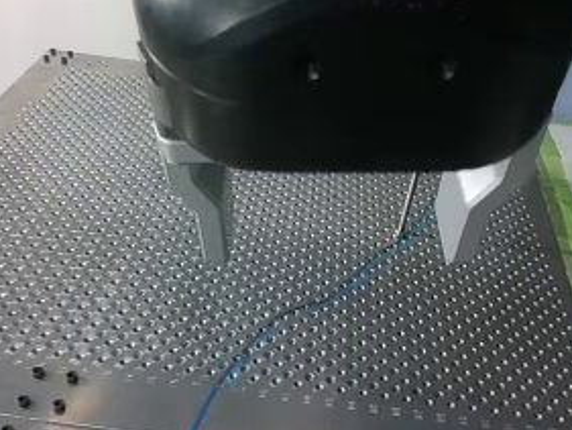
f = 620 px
Give me the depth of the surface at (121, 341). Report lengths in metres. Return JSON. Answer: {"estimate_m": 0.582}
Give me the depth of the surface at (74, 204). Report lengths in metres. Return JSON. Answer: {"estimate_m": 0.742}
Give me the depth of the surface at (17, 198). Report lengths in metres. Return JSON. Answer: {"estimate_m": 0.741}
Give me the depth of the surface at (110, 394). Report lengths in metres. Return JSON. Answer: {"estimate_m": 0.534}
